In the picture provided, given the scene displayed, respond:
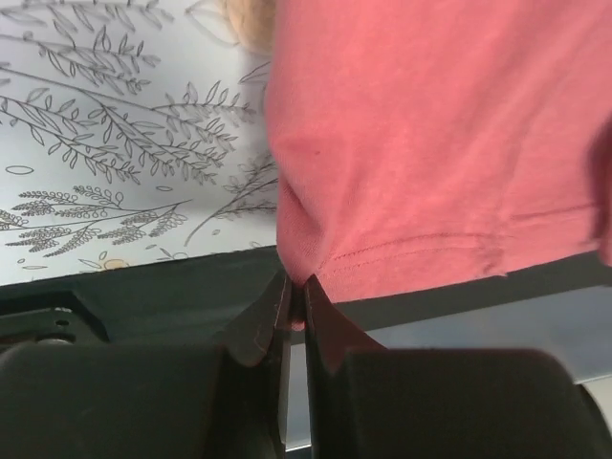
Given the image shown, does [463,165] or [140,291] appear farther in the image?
[140,291]

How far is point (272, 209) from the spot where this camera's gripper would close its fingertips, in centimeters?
3.5

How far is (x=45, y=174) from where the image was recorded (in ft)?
0.425

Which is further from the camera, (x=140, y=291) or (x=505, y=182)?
(x=140, y=291)

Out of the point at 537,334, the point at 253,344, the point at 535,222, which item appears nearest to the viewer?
the point at 253,344

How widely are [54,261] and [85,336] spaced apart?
61 mm

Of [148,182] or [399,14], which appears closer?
[399,14]

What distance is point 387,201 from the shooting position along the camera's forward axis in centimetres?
15.0

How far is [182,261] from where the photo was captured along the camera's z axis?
18.2 centimetres

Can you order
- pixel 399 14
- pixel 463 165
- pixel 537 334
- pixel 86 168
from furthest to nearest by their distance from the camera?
1. pixel 537 334
2. pixel 463 165
3. pixel 86 168
4. pixel 399 14

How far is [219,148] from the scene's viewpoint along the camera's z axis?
13.7 centimetres

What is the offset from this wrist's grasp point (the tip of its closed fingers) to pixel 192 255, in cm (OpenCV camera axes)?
(-5.0, -0.7, 3.1)

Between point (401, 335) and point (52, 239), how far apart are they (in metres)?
0.262

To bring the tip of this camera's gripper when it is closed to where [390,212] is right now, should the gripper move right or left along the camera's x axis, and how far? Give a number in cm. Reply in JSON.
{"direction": "right", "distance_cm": 3.9}

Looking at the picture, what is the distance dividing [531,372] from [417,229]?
14.0 centimetres

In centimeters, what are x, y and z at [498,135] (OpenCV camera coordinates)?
(8.0, -3.9, 14.9)

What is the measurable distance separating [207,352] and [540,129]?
167 mm

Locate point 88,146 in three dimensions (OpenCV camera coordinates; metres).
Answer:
(-0.071, -0.029, 0.125)

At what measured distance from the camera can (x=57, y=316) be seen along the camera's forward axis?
7.50 inches

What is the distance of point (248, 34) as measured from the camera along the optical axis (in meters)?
0.108

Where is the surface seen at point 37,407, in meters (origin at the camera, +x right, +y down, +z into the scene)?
(-0.021, 0.014, 0.030)

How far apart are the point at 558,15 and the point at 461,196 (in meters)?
0.070

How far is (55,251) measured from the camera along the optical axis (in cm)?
15.9

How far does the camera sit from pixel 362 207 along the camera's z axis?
0.478 ft

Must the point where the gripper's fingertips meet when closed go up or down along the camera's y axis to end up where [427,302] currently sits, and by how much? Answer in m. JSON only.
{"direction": "down", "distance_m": 0.033}

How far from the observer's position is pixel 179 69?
0.112 m

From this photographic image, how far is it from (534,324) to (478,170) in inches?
11.25
